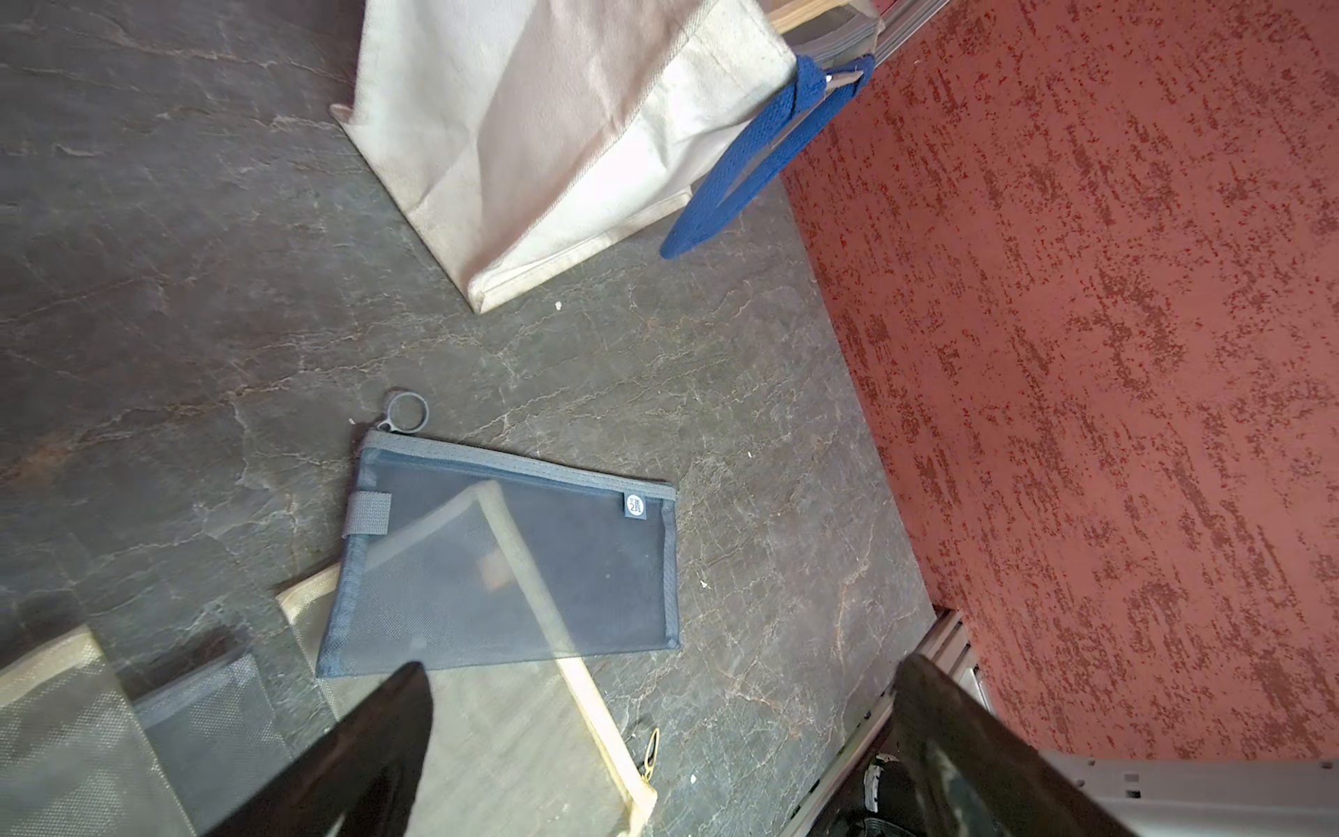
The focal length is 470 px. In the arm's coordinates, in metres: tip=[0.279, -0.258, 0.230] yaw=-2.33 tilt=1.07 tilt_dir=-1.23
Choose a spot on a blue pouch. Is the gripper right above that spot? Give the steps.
Blue pouch: pixel (507, 566)
Spot straight below the gripper: (404, 658)
Gap right in the image ≈ 0.049 m
Gap up in the image ≈ 0.048 m
Image right, in the arm's axes = (cos(yaw), sin(yaw)) = (cos(-2.33), sin(-2.33)) = (-0.688, -0.725)
Image up, in the arm's axes = (-sin(yaw), cos(yaw)) = (0.725, -0.688)
Move = gap right · image right + gap up · image up = 0.049 · (-0.688, -0.725) + 0.048 · (0.725, -0.688) = (0.001, -0.069) m
Target = tip + move = (0.279, -0.258) + (0.001, -0.069) = (0.280, -0.327) m
Length of the move = √(0.001² + (-0.069)²) = 0.069 m
Lined up (within 0.02 m)? 0.069 ≥ 0.02, so no
